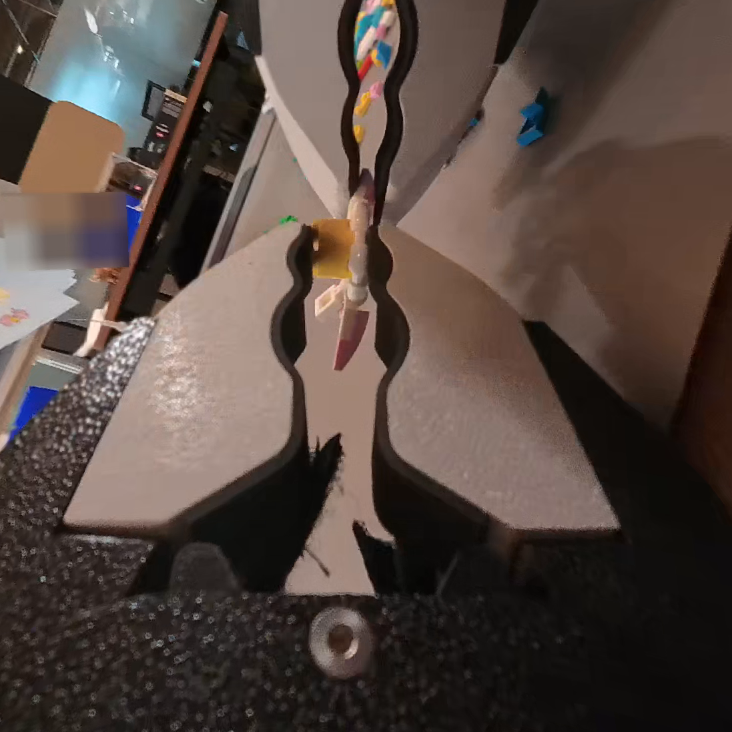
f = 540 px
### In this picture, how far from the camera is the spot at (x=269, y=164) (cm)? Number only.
53.7

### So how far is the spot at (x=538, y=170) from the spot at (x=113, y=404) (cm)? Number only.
12.3

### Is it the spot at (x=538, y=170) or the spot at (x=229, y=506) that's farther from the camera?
spot at (x=538, y=170)

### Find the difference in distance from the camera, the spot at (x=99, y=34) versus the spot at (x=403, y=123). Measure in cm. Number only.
313.7

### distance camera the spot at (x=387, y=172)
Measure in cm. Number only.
14.0

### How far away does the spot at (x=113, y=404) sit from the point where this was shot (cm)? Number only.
7.8

